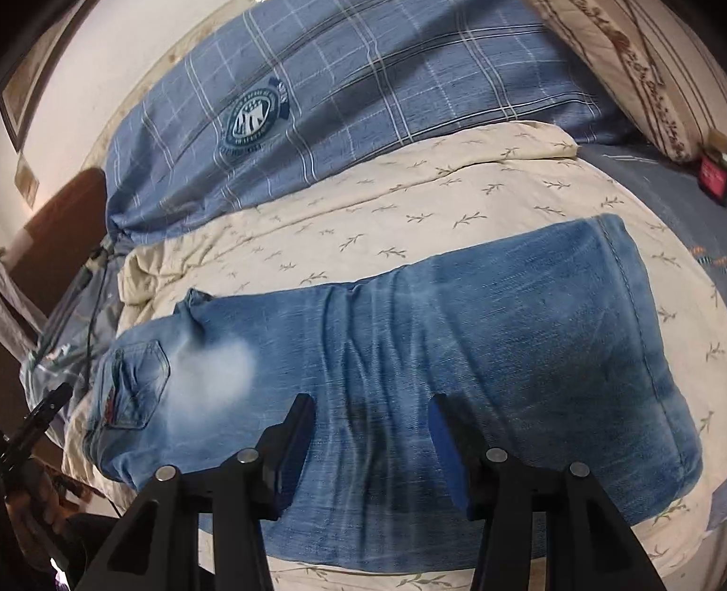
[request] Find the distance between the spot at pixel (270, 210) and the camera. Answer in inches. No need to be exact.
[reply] roughly 17in
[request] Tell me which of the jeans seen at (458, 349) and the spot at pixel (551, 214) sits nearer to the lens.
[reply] the jeans seen at (458, 349)
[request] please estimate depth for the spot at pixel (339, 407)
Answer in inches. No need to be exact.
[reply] roughly 6in
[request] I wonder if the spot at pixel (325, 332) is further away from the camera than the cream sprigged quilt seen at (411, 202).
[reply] no
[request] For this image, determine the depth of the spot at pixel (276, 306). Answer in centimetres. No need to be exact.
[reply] roughly 21cm
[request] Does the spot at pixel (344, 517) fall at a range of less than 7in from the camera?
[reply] yes
